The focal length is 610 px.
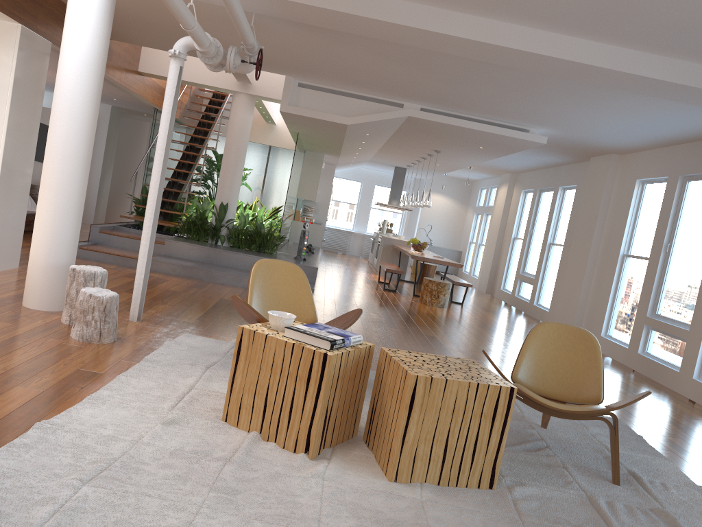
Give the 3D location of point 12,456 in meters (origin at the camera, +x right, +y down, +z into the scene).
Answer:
(-1.32, 0.75, 2.37)

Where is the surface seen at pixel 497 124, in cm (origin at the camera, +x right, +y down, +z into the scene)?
(190, -180, 790)

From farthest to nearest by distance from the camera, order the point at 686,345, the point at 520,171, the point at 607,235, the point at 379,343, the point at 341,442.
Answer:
the point at 520,171 > the point at 607,235 > the point at 686,345 > the point at 379,343 > the point at 341,442

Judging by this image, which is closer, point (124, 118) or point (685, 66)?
point (685, 66)

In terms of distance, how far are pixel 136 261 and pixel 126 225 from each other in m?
1.86

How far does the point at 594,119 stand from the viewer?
6.70 m

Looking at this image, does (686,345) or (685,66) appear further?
(686,345)

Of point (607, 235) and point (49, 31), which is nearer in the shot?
point (49, 31)

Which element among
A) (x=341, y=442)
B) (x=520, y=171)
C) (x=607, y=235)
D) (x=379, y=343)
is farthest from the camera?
(x=520, y=171)

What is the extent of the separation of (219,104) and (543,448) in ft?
32.4

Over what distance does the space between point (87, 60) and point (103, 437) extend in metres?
3.08

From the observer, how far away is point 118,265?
24.7 feet

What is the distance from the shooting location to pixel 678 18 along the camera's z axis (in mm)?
3894

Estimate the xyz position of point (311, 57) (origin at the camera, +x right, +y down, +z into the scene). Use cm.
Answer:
(-42, -217, 641)

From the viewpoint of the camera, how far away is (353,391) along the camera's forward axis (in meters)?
3.14

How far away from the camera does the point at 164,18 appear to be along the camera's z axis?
5.98 metres

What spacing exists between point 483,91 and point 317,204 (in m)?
8.89

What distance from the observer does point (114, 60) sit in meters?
7.65

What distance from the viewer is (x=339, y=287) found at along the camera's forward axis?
9655 mm

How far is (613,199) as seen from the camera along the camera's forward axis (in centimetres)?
857

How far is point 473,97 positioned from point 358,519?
539 cm

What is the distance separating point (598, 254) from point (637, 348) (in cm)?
186

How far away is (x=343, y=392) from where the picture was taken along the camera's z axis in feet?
9.95
